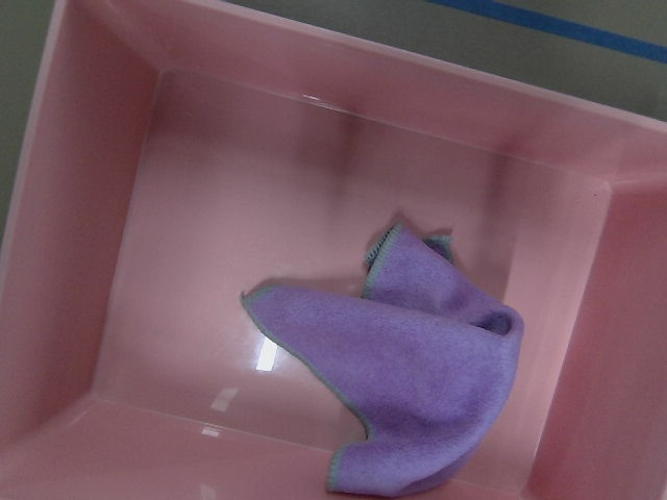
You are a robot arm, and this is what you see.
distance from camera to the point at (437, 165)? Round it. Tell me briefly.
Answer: About 12 inches.
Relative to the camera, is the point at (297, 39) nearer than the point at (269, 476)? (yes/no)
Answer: Yes.
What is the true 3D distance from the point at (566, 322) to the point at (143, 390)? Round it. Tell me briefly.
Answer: Roughly 11 inches in a straight line.
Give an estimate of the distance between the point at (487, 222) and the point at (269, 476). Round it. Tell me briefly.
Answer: About 8 inches, straight-line.
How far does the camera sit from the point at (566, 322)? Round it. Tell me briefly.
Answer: Looks like 13 inches.
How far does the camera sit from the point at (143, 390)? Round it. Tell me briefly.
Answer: Maybe 12 inches.
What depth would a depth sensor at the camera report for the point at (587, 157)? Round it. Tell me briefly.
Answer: 11 inches or so.
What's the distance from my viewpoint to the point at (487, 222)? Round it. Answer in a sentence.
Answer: It's roughly 12 inches from the lens.
